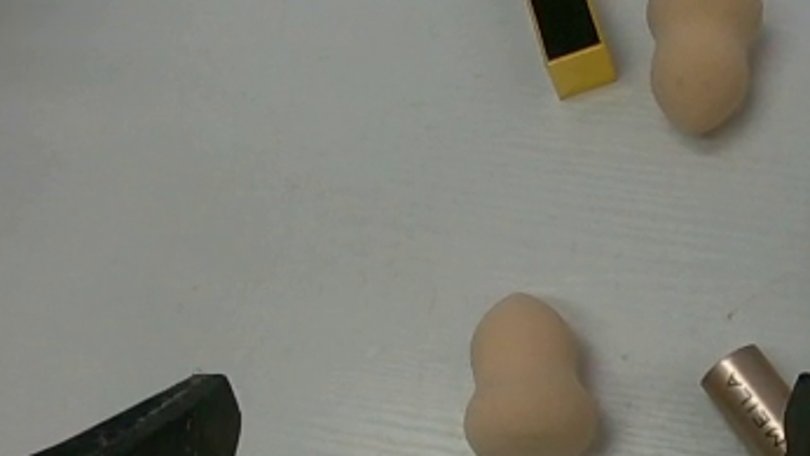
Prompt: Pretend the robot grabs the peach sponge and brings it to the rose-gold tube. Does the gripper carry it left or right in the frame?
Response: right

Prompt: With a forward move of 10 cm, do the fingertips end up beyond where they'd be level with the rose-gold tube?
Response: yes

Prompt: Would the gripper's fingertips stop short of the peach sponge on a forward move of 10 cm?
Response: no

